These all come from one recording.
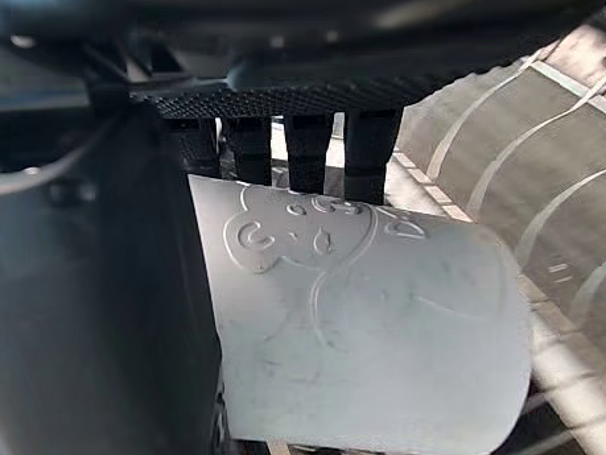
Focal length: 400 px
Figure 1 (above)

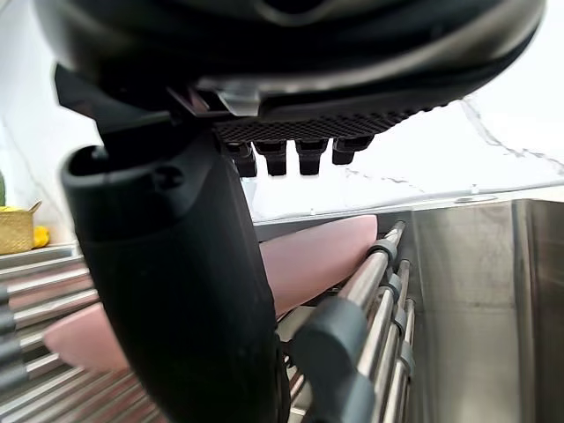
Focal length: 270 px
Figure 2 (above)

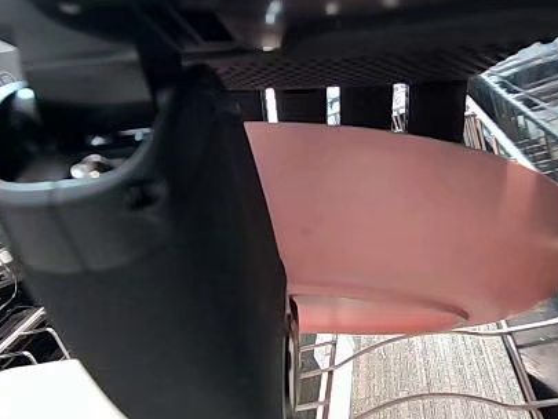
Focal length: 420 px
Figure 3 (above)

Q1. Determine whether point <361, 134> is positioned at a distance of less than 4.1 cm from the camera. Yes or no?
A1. no

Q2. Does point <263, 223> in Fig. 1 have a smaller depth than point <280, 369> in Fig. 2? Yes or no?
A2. no

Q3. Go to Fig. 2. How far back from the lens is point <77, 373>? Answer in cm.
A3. 14.8

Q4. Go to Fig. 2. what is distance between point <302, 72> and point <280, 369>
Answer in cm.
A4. 6.2

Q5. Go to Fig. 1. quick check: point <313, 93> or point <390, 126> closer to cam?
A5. point <313, 93>

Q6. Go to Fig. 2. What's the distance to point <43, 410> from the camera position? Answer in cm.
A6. 13.0

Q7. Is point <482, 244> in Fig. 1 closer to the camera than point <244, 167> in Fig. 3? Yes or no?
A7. no

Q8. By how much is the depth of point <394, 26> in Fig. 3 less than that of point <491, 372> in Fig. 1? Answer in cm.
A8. 3.0

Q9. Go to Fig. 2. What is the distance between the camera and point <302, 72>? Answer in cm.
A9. 4.5

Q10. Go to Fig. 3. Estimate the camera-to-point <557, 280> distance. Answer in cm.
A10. 10.2

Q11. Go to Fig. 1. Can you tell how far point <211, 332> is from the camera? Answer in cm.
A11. 7.0

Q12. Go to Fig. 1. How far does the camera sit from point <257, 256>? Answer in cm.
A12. 8.8

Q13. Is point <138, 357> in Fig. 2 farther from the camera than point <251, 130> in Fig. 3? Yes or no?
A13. no

